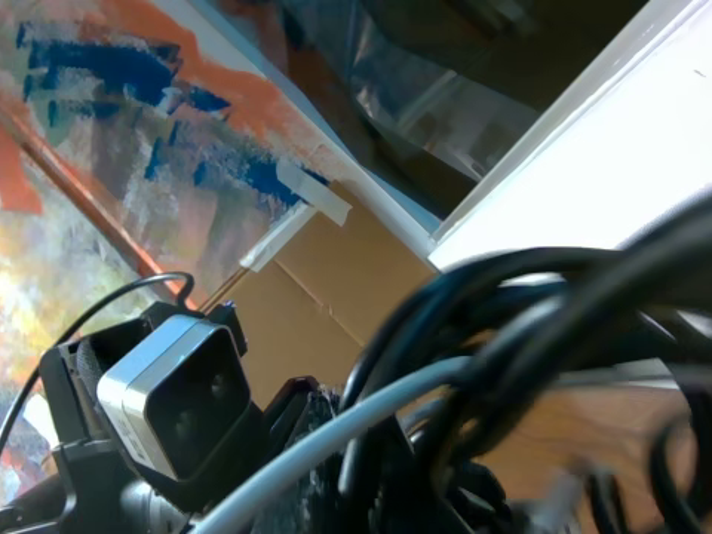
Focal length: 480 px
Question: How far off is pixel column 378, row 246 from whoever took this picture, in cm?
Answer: Close to 103.1 centimetres.

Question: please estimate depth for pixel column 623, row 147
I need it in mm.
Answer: Close to 421 millimetres.

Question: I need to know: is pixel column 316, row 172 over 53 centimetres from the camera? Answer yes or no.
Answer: Yes.

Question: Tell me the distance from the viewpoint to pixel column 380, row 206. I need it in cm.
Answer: The camera is 105.0 centimetres from pixel column 380, row 206.

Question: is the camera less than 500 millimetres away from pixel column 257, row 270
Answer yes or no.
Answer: No.

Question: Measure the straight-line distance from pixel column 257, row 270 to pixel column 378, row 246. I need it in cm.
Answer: About 26.2 centimetres.

